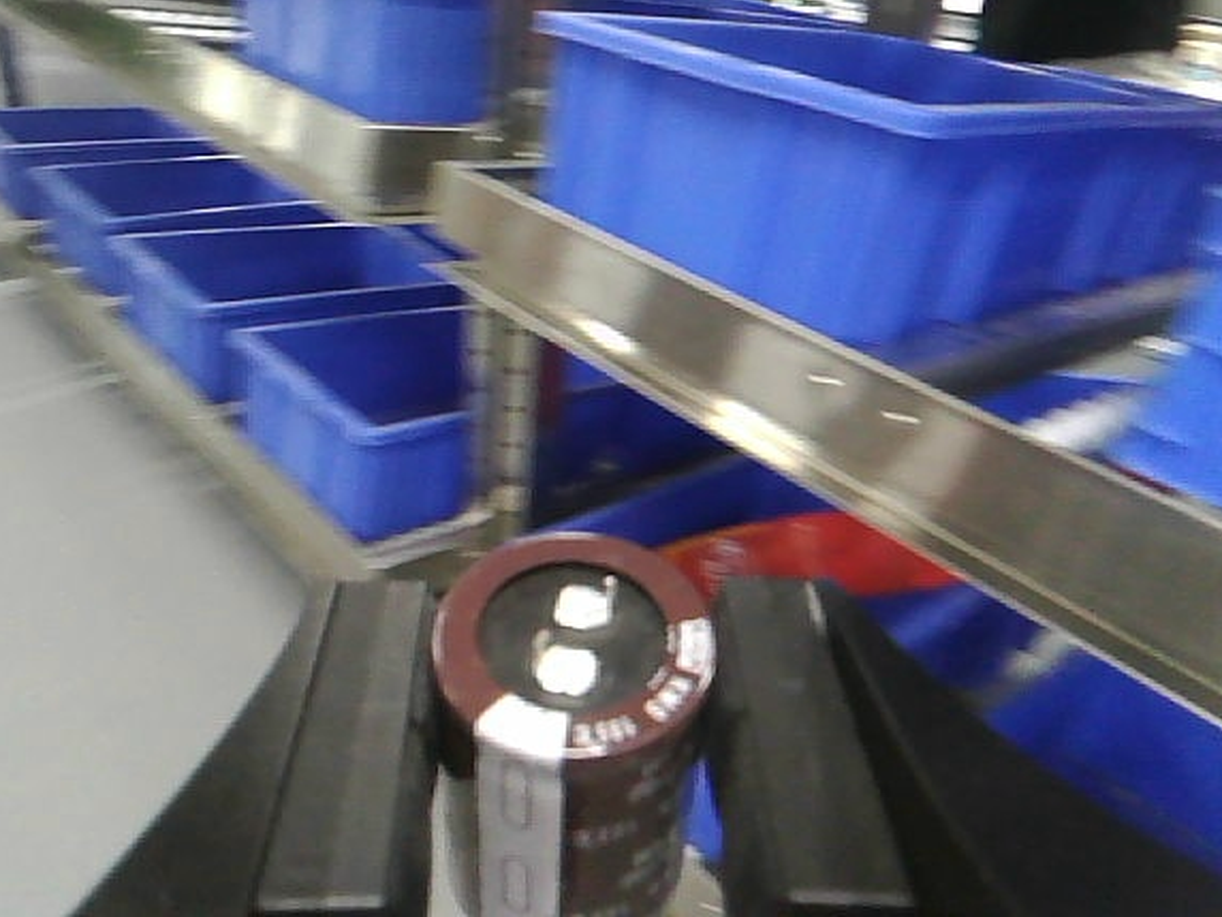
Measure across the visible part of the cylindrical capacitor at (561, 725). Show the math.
Real size ≈ 2.4 cm
Opposite edges: (447, 725), (695, 725)
Size in pixels = 695 - 447 = 248 px
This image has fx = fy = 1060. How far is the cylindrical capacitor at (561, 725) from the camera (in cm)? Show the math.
Distance from the camera = focal length × real size / size in pixels = 1060 × 2.4 / 248 = 10.3 cm
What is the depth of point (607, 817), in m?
0.10
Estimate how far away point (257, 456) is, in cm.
153.6
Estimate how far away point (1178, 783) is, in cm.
108.8
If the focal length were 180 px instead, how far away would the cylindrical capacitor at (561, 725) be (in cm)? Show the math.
Distance from the camera = focal length × real size / size in pixels = 180 × 2.4 / 248 = 1.7 cm
